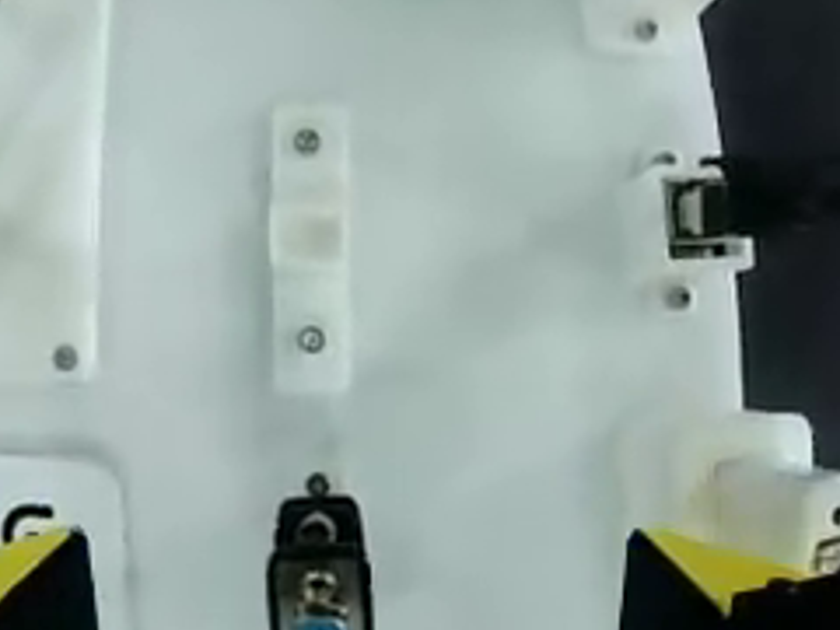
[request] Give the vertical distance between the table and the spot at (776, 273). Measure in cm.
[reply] 0.0 centimetres.
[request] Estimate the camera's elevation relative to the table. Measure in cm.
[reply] 15.7 centimetres.
